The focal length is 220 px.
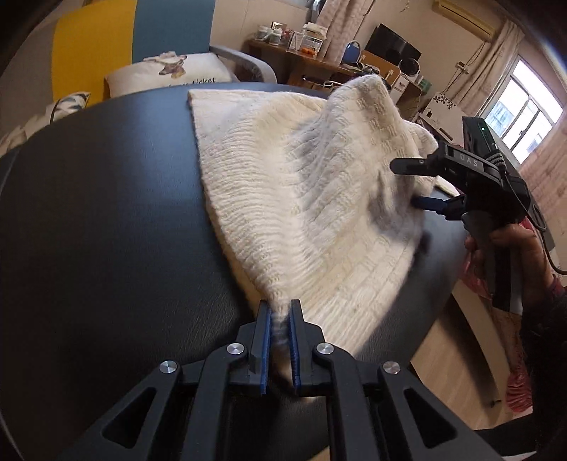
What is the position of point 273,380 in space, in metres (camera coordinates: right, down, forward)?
(-0.004, 0.090, 0.127)

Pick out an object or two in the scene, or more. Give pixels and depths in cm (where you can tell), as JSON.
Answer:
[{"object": "printed cushion", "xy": [170, 71]}, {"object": "cream knit sweater", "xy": [301, 199], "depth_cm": 18.3}, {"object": "worktop", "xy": [106, 231], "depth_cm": 14.4}]

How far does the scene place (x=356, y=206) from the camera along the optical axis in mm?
181

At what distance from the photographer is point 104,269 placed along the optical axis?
12.9cm

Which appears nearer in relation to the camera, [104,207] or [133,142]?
[104,207]

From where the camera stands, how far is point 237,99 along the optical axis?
0.945 feet

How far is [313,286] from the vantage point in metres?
0.145

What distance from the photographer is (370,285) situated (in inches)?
6.72

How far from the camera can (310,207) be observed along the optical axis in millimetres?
176

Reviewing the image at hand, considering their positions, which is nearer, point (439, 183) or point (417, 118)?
point (439, 183)

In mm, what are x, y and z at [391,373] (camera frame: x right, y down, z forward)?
(39, 44, 59)

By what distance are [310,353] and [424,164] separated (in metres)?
0.201

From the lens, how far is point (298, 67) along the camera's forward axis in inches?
33.41

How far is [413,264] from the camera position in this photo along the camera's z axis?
22.6 cm

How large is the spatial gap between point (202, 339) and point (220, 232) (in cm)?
8.6

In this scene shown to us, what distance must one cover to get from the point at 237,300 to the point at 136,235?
9.9 centimetres

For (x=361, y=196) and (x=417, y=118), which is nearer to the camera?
(x=361, y=196)

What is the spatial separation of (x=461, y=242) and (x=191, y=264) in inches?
18.10
